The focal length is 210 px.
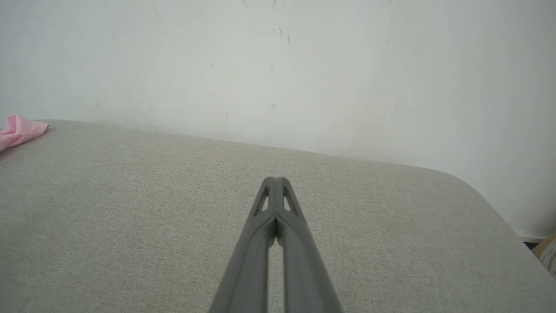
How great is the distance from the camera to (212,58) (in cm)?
51.6

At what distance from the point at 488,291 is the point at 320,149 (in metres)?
0.45

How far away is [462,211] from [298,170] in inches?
11.36

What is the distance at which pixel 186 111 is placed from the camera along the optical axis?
1.987ft

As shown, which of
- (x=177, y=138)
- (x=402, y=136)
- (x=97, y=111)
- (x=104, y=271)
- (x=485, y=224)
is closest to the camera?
(x=104, y=271)

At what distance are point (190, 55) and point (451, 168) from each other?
0.75 meters

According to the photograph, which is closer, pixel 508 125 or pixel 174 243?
pixel 174 243

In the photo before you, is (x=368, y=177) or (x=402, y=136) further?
(x=402, y=136)

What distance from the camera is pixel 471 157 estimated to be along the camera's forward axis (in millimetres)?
557

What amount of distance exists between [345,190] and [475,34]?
423 mm

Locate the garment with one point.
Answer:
[19,129]

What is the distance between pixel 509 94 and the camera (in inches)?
18.08

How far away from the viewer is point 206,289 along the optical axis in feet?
0.68

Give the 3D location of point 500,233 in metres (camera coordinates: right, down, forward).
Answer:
(0.347, 0.096, 0.319)

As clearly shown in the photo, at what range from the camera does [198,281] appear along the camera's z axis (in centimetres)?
21.3

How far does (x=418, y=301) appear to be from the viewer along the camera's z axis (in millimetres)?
220

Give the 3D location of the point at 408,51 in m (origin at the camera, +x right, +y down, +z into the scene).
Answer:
(0.276, -0.259, 0.449)

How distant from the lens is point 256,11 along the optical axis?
0.45 metres
